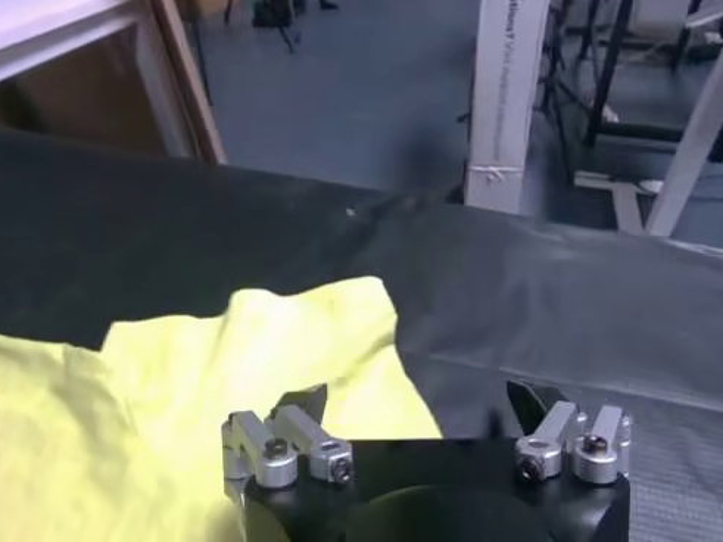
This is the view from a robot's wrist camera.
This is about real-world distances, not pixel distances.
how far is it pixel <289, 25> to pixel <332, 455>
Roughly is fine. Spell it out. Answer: three hundred fifty-six centimetres
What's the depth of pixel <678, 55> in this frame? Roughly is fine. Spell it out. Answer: two hundred fifty centimetres
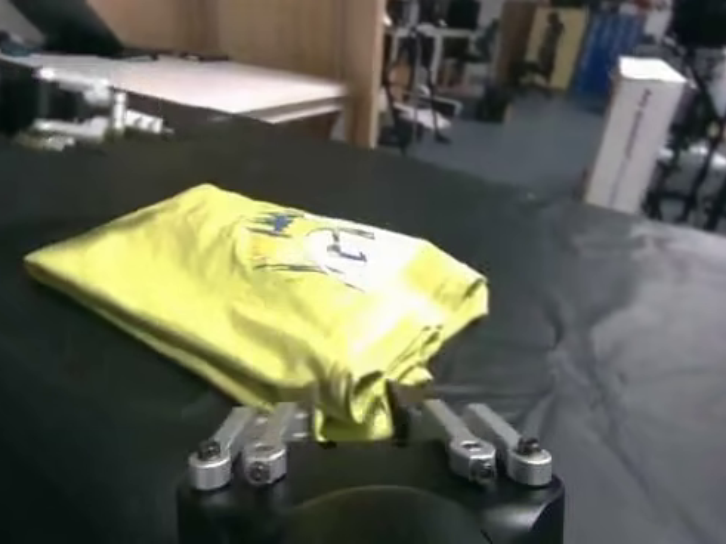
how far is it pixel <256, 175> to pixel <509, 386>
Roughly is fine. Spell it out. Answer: forty-two centimetres
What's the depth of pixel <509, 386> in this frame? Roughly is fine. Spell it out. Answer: thirty centimetres
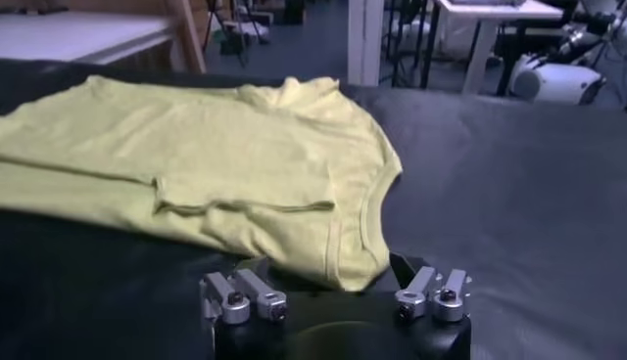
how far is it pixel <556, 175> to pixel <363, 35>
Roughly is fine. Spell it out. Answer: ninety centimetres
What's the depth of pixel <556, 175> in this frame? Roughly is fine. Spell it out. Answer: thirty-five centimetres
